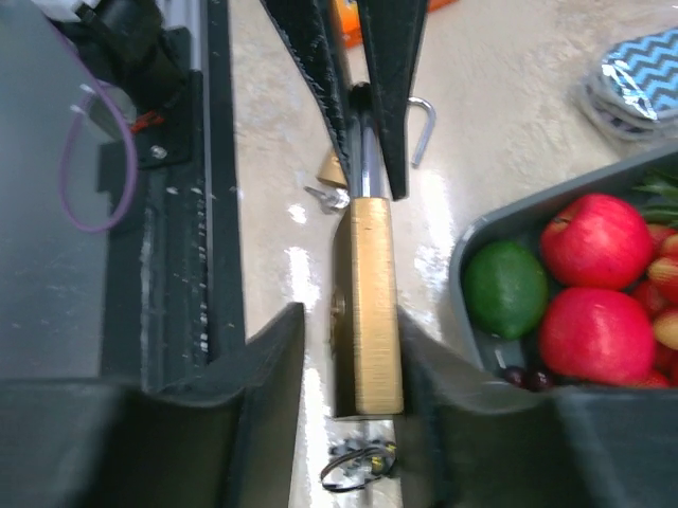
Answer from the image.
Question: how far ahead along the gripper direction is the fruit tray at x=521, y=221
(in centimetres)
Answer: approximately 17.2 centimetres

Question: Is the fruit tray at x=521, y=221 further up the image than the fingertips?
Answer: yes

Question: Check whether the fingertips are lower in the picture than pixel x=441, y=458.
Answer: no

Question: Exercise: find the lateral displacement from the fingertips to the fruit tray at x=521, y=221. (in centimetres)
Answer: right 15.1 centimetres

